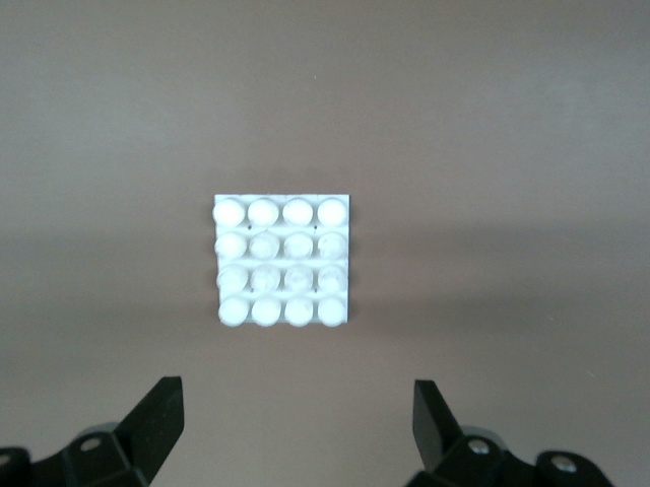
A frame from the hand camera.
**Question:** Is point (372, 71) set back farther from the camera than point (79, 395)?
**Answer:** No

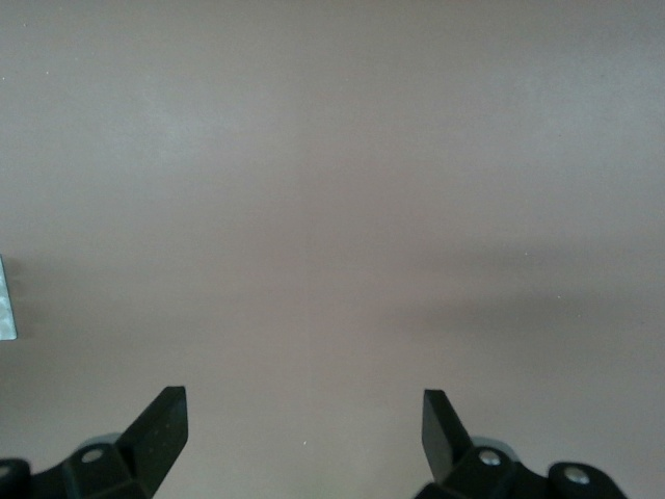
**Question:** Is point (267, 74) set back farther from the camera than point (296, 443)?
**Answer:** No

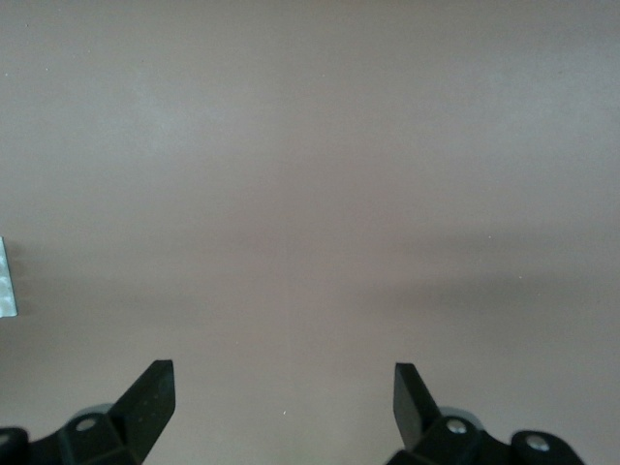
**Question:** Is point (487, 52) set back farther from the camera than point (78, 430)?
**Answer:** Yes

